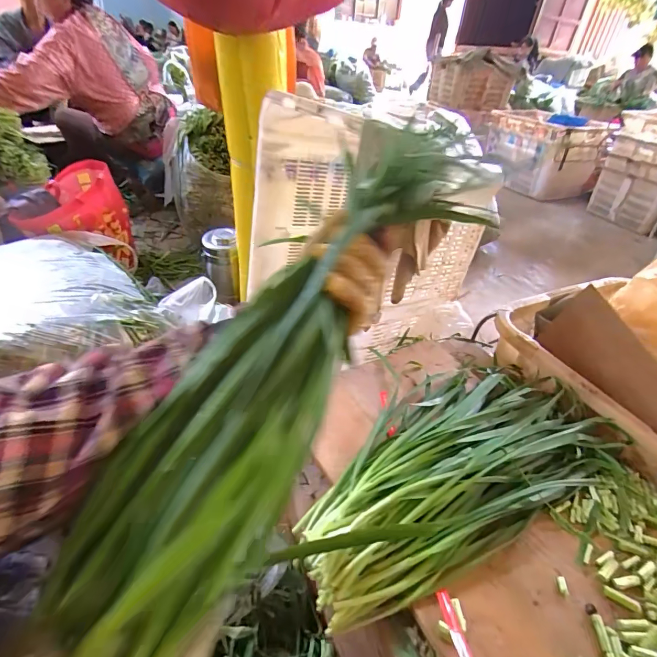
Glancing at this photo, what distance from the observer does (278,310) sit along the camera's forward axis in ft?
0.78

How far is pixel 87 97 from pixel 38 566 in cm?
193.9

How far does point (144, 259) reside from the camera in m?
1.47

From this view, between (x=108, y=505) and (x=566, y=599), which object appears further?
(x=566, y=599)

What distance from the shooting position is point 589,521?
1.480ft

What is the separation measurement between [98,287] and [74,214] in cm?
42.6

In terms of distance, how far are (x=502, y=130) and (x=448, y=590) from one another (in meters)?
2.58

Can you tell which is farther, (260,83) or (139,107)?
(139,107)

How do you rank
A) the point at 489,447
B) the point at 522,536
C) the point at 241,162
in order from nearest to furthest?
the point at 522,536, the point at 489,447, the point at 241,162

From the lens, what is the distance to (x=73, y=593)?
8.00 inches

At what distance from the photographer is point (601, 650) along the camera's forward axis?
0.35 meters

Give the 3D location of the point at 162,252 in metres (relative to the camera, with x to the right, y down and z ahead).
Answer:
(-0.669, -0.305, 1.538)

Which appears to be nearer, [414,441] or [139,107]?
[414,441]

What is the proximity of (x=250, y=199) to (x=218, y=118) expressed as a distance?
454 mm

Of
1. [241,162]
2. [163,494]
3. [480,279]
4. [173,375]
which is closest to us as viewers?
[163,494]

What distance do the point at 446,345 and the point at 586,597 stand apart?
0.42 metres

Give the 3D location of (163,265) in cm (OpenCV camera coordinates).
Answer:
(-62.3, -23.9, 144.2)

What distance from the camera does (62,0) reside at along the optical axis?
148.5cm

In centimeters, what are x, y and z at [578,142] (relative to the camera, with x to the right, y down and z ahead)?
(125.8, -93.6, 191.8)

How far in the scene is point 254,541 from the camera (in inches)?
8.39

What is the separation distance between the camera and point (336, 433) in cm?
53.3

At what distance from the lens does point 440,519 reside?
412mm

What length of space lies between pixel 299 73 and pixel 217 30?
1714mm
